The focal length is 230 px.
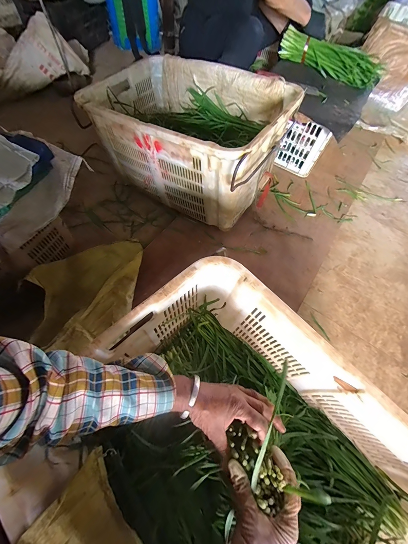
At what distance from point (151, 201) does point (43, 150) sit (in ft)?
1.653

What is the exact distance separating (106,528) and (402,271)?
1173 mm

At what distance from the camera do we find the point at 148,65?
35.57 inches

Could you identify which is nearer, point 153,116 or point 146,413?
point 146,413

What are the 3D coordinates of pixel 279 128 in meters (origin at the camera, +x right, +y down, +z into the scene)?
(0.238, -0.450, 0.705)

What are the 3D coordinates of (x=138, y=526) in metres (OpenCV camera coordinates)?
(-0.118, 0.455, 0.403)

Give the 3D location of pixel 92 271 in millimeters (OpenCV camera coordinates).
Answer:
(-409, -1, 823)

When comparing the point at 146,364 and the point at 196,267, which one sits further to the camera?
the point at 196,267

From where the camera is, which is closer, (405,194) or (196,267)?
(196,267)

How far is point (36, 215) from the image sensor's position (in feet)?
1.893

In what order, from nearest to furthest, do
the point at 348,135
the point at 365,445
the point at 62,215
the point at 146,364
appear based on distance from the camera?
the point at 146,364
the point at 365,445
the point at 62,215
the point at 348,135

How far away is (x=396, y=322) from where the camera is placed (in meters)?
0.807

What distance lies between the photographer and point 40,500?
29.0 cm

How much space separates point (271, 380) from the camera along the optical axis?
1.874ft

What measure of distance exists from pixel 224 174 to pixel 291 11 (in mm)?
827

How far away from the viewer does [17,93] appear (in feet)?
3.871

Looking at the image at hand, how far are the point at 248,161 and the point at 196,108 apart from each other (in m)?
0.512

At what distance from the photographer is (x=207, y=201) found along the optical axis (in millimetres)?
796

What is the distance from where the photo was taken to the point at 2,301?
2.144 feet

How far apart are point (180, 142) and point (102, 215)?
0.525m

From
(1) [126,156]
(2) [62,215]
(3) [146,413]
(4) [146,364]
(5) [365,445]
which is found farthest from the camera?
(2) [62,215]

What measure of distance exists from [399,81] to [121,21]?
1774 mm

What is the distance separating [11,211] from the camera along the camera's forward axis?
21.32 inches
